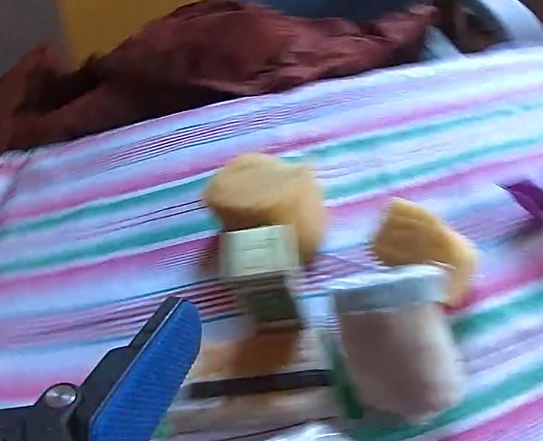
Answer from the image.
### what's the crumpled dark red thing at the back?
a piece of cloth

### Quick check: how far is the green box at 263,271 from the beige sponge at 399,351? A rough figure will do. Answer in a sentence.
The green box at 263,271 and the beige sponge at 399,351 are 3 inches apart.

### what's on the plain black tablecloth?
the cloth isn't plain black, it's striped

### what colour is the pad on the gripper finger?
blue

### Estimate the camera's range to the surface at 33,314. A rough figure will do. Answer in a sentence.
The estimated depth of the surface at 33,314 from the camera is 12 inches.

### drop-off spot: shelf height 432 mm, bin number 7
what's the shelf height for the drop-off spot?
432 mm

